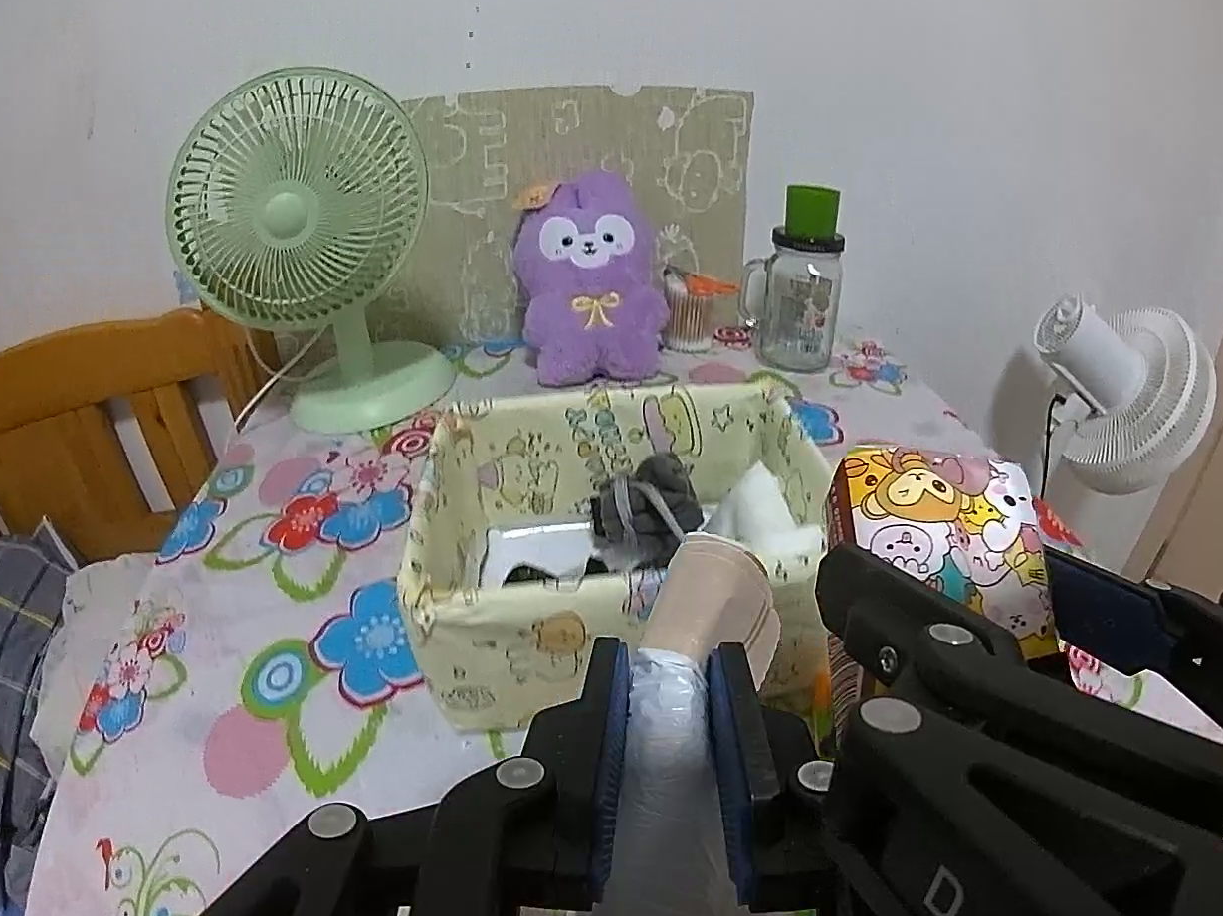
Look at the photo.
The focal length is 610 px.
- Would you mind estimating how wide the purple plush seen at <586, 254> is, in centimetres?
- 13 centimetres
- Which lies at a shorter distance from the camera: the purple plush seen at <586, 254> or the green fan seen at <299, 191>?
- The green fan
